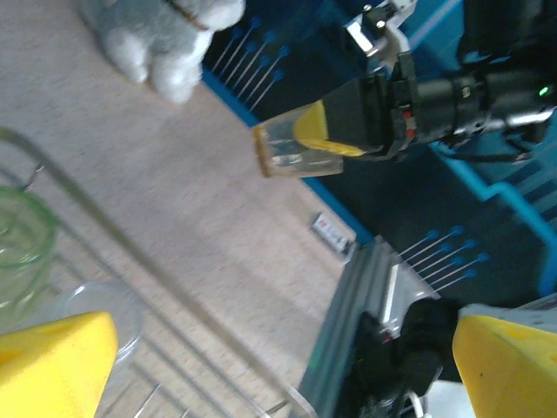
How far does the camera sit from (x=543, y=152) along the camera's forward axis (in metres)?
0.535

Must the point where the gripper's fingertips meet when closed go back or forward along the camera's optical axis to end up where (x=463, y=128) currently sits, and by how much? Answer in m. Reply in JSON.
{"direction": "forward", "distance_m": 0.175}

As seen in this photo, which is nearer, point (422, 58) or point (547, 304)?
point (422, 58)

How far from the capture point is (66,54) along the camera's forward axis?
0.452 metres

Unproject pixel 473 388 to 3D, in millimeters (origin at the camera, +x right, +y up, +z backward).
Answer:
(49, -45, -84)

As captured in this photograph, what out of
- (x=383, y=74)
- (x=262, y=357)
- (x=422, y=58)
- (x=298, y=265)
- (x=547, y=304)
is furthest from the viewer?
(x=547, y=304)

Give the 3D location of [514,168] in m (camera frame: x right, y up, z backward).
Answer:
(0.395, 0.067, -0.560)

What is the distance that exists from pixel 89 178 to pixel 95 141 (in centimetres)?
5.8

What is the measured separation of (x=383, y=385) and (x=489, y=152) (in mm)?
407

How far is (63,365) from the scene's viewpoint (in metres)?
0.073

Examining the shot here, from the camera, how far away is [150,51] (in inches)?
18.95

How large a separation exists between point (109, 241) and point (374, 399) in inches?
13.86

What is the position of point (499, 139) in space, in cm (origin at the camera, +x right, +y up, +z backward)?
(35.4, 11.0, -53.9)

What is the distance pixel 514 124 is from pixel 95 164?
41.1cm

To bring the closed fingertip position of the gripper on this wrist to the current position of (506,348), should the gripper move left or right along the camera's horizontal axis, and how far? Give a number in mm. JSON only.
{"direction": "right", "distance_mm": 48}

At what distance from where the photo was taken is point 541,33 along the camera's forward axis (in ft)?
0.801

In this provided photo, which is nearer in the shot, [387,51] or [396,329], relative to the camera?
[387,51]

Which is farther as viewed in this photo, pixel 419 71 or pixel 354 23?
pixel 419 71

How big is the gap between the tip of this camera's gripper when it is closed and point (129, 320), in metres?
0.145

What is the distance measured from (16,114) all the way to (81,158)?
7.5cm

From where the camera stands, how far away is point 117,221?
0.355 m

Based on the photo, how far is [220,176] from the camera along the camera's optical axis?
503mm

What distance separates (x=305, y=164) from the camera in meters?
0.320

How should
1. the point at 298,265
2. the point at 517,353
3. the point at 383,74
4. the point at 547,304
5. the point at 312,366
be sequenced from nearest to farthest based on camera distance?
1. the point at 517,353
2. the point at 383,74
3. the point at 312,366
4. the point at 298,265
5. the point at 547,304

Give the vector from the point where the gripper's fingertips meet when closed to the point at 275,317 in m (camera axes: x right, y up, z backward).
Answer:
(-0.005, -0.098, -0.320)

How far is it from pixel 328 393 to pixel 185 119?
43.3 centimetres

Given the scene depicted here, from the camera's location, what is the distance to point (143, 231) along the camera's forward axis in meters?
0.368
